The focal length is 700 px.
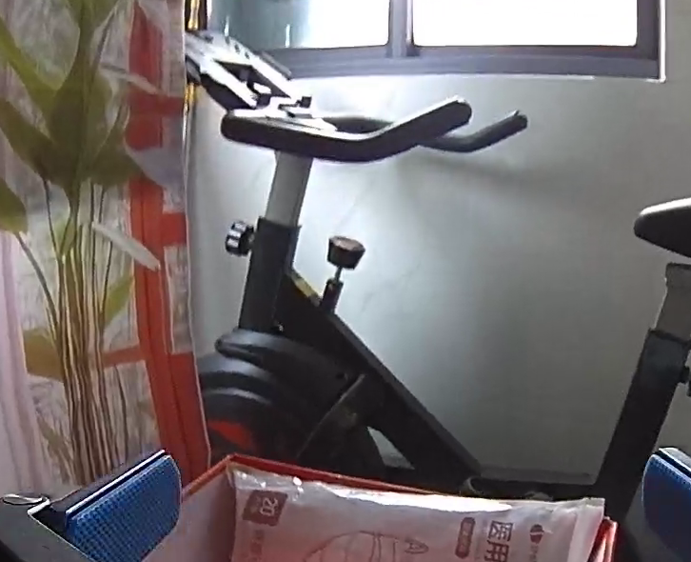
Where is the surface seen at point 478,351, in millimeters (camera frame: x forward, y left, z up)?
(1274, -240, -127)

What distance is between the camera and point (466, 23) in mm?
1347

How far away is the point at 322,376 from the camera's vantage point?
3.481ft

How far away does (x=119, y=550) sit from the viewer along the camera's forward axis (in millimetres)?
105

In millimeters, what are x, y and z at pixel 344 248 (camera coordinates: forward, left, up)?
(1031, 2, 47)

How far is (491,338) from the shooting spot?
49.62 inches

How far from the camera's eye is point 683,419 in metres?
1.136

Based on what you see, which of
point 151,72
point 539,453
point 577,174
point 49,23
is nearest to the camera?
point 49,23

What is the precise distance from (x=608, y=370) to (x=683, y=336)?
13.20 inches

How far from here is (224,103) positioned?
3.168ft

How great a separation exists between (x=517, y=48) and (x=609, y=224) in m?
0.408

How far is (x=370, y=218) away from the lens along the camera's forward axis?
4.345 feet

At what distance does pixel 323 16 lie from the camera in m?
1.492

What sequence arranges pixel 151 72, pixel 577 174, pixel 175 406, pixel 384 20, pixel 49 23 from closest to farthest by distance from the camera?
pixel 49 23, pixel 151 72, pixel 175 406, pixel 577 174, pixel 384 20

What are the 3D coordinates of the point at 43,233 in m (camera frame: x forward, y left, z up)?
(0.746, 0.339, 0.053)

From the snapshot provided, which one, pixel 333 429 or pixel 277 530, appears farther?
pixel 333 429

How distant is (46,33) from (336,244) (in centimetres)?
50.6

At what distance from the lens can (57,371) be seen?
2.563 feet

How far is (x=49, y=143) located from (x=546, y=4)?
97.8 centimetres

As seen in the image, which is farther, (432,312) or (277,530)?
(432,312)

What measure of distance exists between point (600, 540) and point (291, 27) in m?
1.357

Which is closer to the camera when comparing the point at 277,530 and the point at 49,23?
the point at 277,530

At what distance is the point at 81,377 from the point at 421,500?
492 mm
